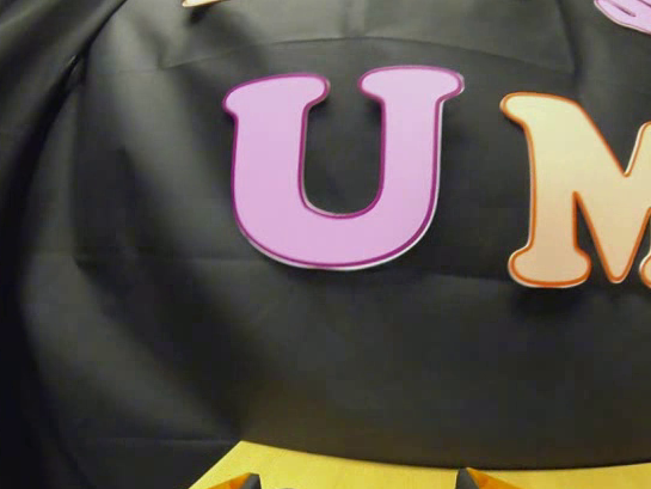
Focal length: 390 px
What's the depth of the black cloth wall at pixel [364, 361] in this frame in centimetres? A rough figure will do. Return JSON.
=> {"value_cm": 45}
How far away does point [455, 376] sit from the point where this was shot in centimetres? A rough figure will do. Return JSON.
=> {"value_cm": 42}
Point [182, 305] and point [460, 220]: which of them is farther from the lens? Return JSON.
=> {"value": "point [182, 305]"}
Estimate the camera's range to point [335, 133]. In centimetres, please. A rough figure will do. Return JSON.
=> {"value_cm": 47}
